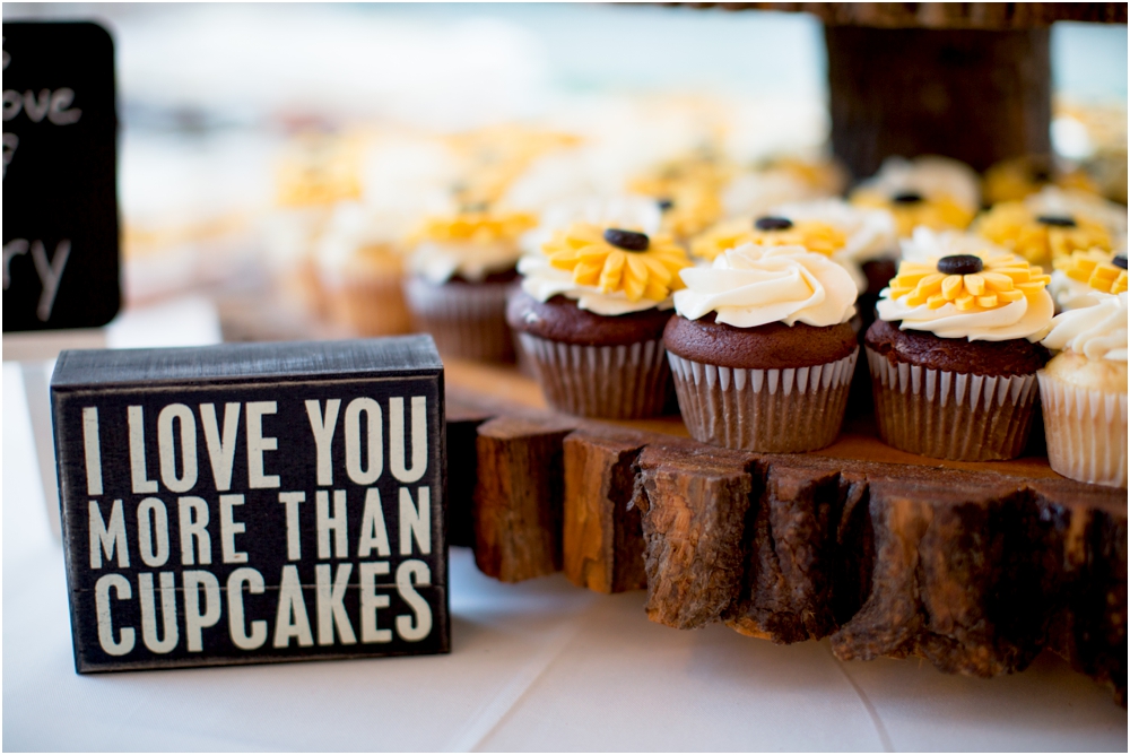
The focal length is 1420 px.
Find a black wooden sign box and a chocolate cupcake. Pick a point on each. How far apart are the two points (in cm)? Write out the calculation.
Black wooden sign box: at (251, 502), depth ≈ 46.5 cm
Chocolate cupcake: at (959, 355), depth ≈ 46.9 cm
Gap in the image plane ≈ 23.8 cm
Depth gap = 46.9 − 46.5 = 0.4 cm
Straight-line distance = √(gap in the image plane² + depth gap²) = √(23.8² + 0.4²) = 23.8 cm
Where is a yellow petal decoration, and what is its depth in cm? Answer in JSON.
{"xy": [779, 237], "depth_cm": 53.2}
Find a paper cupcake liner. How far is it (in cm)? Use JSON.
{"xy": [763, 405], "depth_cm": 48.2}
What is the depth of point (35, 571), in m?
0.537
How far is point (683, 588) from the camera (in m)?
0.466
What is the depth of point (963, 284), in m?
0.470
